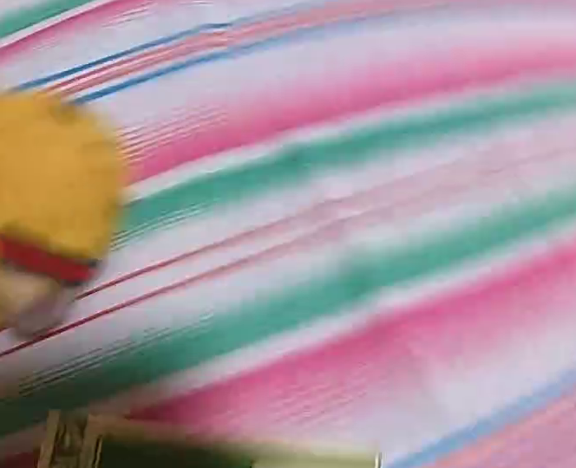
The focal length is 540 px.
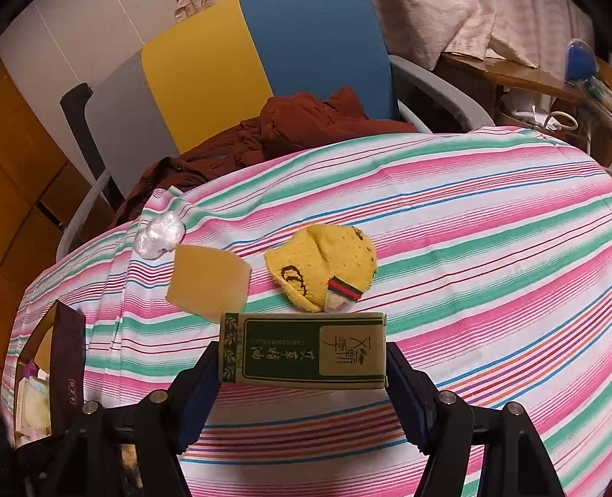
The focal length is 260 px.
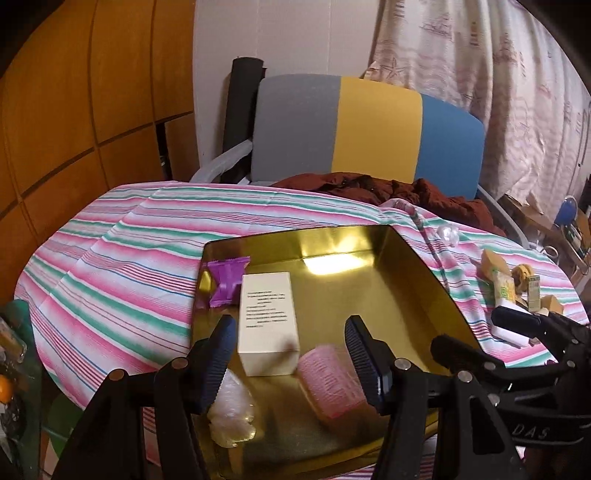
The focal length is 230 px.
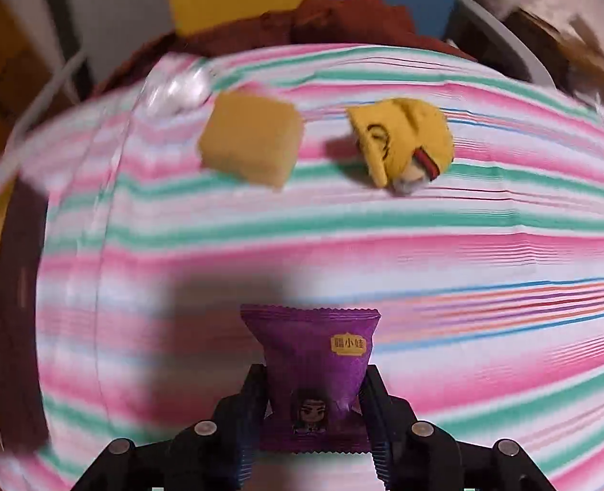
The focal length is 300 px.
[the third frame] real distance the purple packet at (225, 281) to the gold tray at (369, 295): 7.3 inches
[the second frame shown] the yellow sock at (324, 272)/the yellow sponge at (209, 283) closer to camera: the yellow sock
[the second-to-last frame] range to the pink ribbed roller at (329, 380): 6.6 inches
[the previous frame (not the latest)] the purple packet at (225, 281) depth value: 10.4 inches
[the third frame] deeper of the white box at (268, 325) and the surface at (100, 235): the surface at (100, 235)
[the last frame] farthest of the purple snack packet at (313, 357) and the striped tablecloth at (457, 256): the striped tablecloth
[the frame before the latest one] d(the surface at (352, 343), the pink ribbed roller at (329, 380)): 3.5 inches
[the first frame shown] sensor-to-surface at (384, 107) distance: 7.4 inches
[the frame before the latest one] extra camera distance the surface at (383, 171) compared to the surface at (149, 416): 28.9 inches
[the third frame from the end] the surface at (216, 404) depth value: 6.4 inches
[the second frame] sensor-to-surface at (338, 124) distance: 12.6 inches
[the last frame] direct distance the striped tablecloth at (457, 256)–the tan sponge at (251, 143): 6.1 inches
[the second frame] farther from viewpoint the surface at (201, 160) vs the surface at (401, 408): the surface at (201, 160)
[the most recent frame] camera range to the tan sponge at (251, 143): 7.4 inches
